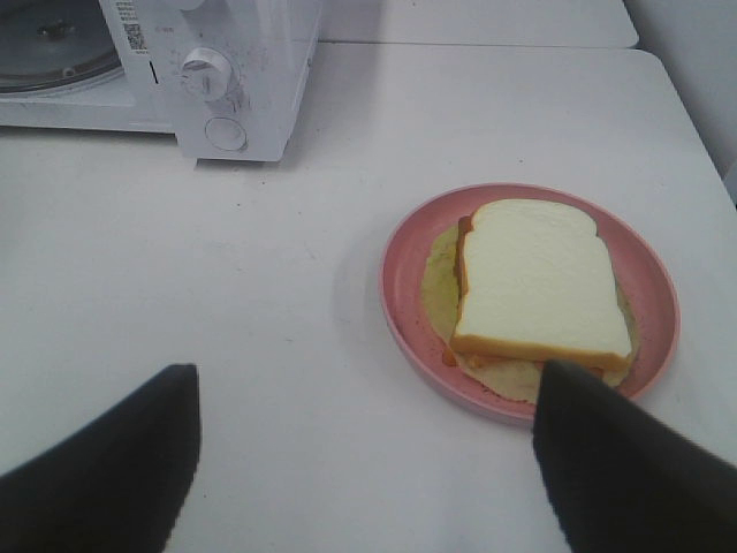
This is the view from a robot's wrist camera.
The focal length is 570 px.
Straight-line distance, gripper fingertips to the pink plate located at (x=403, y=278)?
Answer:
12.9 inches
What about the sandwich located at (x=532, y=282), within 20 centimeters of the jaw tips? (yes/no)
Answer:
No
